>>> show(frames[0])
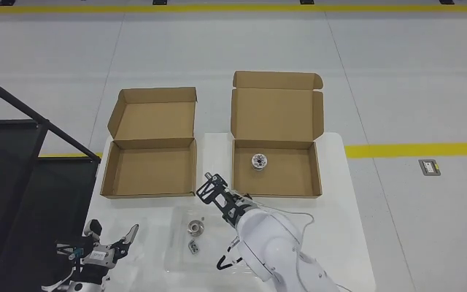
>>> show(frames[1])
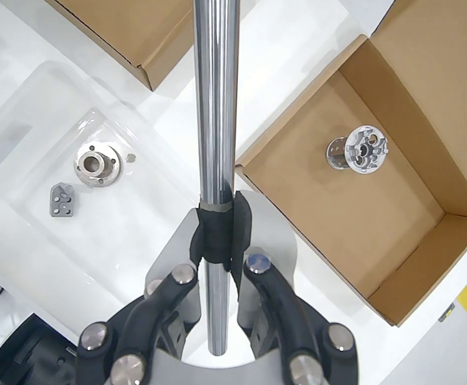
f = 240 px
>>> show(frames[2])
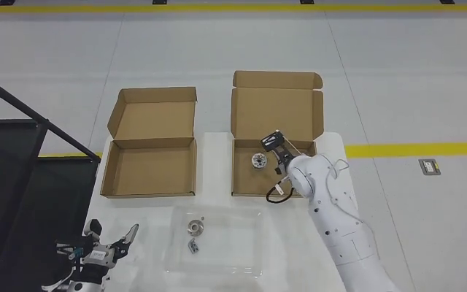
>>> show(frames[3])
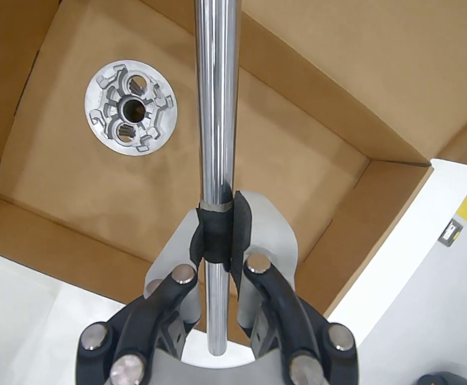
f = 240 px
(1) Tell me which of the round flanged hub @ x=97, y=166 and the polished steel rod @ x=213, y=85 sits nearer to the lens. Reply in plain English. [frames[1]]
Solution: Pretty sure it's the polished steel rod.
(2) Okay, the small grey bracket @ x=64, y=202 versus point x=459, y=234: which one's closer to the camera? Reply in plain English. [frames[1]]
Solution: The small grey bracket @ x=64, y=202 is nearer the lens.
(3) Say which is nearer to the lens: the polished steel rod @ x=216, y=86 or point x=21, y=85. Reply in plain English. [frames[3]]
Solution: The polished steel rod @ x=216, y=86, I think.
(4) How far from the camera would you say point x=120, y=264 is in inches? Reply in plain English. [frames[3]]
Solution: Somewhere near 8.5 inches.
